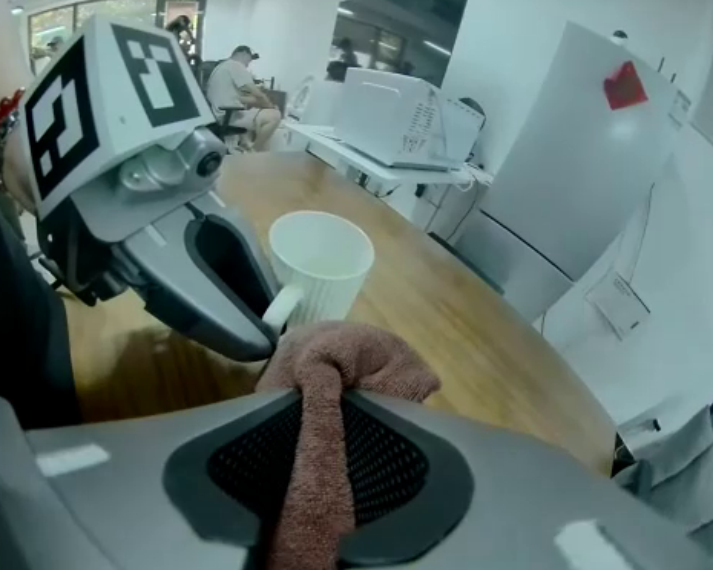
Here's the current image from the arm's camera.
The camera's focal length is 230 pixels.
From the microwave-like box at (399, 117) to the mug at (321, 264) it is 55.2cm.
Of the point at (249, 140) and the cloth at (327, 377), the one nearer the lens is the cloth at (327, 377).
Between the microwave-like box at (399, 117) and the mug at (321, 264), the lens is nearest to the mug.
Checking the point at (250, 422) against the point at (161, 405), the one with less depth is the point at (250, 422).
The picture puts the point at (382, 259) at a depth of 36.1cm.
